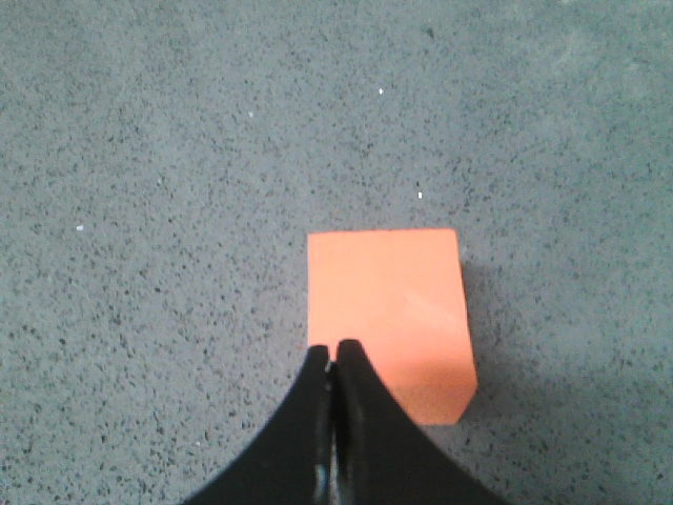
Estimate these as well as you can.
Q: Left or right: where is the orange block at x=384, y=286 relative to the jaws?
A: Pretty sure it's right.
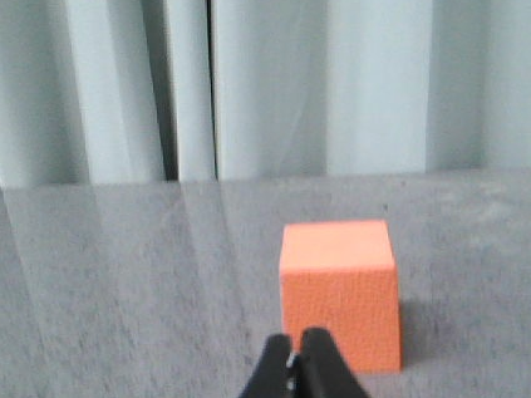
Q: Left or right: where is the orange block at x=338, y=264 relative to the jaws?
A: Pretty sure it's right.
